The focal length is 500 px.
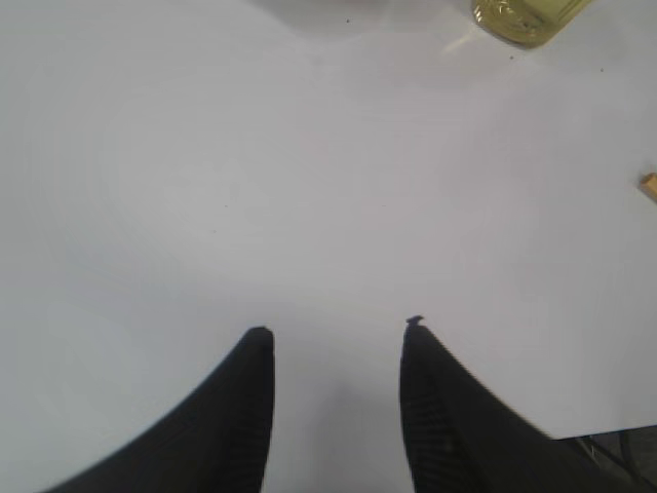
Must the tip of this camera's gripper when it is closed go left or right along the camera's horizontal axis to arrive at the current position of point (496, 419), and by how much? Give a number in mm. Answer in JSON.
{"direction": "right", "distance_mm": 24}

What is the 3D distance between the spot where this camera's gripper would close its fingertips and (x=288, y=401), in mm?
206

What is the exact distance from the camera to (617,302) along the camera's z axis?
0.34 metres

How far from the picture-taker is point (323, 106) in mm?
332

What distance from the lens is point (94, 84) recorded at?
0.32m

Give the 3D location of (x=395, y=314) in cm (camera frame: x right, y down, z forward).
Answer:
(4.3, 5.4, 32.3)

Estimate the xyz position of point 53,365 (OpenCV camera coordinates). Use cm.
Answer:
(-16.2, 8.0, 30.0)

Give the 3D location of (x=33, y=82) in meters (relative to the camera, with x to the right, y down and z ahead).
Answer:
(-0.182, -0.091, 0.314)

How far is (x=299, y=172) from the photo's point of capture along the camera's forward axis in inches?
12.83

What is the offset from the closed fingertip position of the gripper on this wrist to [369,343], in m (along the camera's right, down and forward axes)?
(0.023, 0.040, 0.199)

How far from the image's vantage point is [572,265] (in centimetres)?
33.9

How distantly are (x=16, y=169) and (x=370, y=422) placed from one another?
0.869 feet

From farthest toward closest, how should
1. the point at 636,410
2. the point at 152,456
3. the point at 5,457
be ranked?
the point at 636,410 > the point at 5,457 > the point at 152,456

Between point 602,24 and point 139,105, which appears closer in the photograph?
point 139,105

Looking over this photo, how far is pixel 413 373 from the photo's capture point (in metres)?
0.10

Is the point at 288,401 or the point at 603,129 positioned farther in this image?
the point at 603,129

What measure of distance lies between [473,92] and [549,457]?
0.31 m

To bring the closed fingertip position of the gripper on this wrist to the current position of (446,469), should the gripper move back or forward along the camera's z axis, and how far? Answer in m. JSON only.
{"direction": "back", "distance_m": 0.038}

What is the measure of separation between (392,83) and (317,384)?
0.20 m

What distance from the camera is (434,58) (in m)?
0.34

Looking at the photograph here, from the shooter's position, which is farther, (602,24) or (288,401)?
(602,24)

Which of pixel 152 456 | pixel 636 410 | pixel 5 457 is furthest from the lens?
pixel 636 410

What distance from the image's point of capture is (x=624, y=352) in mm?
337

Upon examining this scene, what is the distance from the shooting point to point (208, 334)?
1.018ft

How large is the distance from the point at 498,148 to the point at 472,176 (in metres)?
0.03

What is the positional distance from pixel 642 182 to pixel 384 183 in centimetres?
17.8

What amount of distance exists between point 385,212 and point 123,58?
193mm
